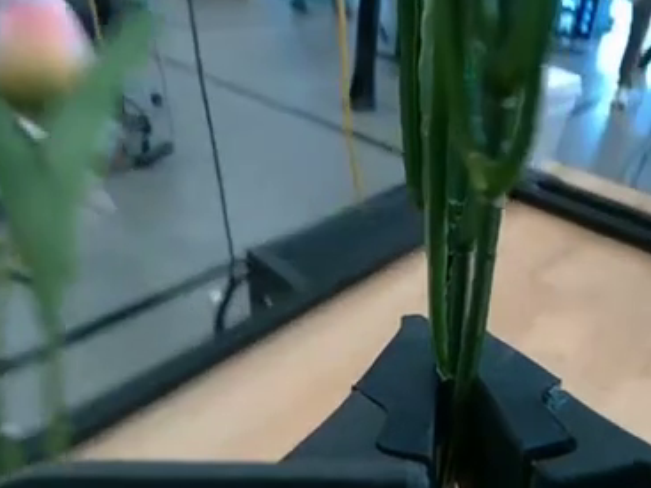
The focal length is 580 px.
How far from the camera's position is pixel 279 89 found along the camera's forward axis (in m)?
4.021

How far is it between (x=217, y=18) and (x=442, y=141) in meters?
5.701

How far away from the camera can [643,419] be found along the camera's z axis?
43.7cm

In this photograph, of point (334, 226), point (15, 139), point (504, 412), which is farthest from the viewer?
point (334, 226)

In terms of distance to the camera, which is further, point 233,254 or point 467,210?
point 233,254

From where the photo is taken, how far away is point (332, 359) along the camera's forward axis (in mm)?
488

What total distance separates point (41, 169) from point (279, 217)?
7.770 ft

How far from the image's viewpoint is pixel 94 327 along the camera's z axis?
188.5 cm

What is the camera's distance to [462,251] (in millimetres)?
75

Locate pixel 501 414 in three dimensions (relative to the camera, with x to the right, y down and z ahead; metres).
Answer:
(0.021, 0.020, 0.067)

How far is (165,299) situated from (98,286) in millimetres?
242

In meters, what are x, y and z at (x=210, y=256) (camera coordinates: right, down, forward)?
(-0.436, 0.048, 2.258)

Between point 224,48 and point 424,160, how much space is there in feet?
16.283

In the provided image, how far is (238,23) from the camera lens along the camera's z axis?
5.282 metres

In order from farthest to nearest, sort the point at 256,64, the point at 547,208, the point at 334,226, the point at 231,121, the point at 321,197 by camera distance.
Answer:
the point at 256,64
the point at 231,121
the point at 321,197
the point at 334,226
the point at 547,208

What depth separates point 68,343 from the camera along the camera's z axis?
1.811 metres

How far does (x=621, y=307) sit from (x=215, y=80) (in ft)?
12.680

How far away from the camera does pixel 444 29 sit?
0.211ft

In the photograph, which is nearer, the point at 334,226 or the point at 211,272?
the point at 334,226

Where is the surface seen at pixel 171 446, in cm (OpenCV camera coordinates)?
(-10.6, 14.0, 40.7)

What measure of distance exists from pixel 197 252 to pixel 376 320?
182.3 centimetres

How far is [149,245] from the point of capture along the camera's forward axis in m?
2.300

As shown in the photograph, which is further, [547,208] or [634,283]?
[547,208]
